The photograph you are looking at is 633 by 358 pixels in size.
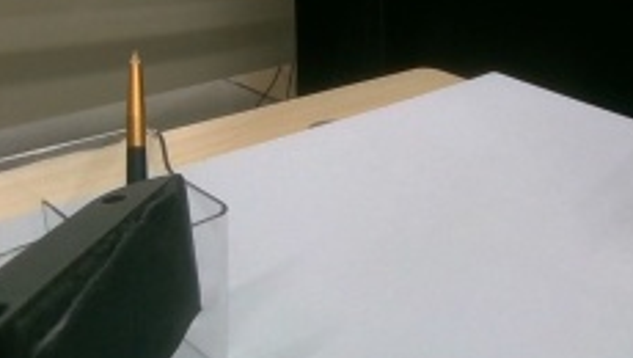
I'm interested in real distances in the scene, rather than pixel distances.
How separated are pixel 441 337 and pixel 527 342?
4.5 cm

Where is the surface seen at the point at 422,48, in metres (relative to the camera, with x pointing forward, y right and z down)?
(1.628, 0.298, -0.364)

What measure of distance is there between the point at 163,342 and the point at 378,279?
26.5 cm

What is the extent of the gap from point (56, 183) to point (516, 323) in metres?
0.228

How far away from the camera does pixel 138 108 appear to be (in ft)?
0.850

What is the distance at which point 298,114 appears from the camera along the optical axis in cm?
60.4

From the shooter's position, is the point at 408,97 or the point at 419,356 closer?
the point at 419,356

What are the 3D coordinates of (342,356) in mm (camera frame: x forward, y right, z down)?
(290, 14, 85)

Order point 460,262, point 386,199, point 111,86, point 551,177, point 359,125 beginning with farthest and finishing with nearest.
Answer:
point 111,86 → point 359,125 → point 551,177 → point 386,199 → point 460,262

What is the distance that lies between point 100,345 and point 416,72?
0.708 meters

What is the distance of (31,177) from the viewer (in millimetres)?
240

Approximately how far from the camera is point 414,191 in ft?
1.433

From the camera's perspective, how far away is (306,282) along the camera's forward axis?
0.338 metres

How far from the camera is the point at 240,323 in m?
0.308

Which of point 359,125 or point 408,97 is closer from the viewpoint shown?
point 359,125

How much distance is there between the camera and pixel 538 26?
1334 mm

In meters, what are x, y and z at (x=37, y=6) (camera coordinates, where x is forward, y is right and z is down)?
(1.442, -0.611, -0.386)

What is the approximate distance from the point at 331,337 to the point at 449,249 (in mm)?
109

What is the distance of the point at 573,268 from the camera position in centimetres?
35.6

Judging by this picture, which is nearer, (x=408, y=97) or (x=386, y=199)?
(x=386, y=199)

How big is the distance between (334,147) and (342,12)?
1.099 meters

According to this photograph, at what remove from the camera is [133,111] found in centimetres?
25.8

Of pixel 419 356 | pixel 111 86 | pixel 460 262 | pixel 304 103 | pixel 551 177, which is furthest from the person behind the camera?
pixel 111 86
